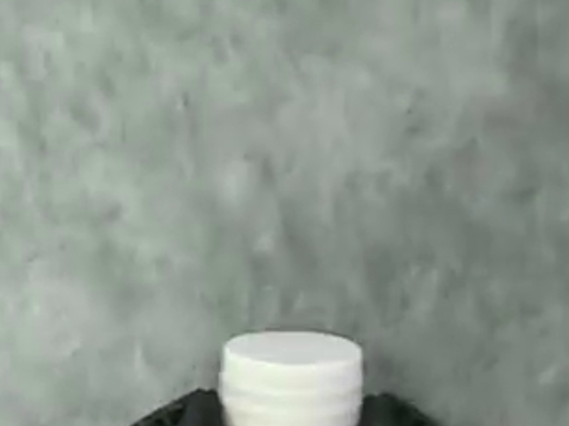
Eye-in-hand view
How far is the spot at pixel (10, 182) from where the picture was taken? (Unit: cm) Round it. 12cm
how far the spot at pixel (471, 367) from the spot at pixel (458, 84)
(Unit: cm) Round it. 4cm
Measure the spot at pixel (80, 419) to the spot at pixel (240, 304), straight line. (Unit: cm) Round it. 3cm
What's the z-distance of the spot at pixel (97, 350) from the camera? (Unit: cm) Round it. 13cm
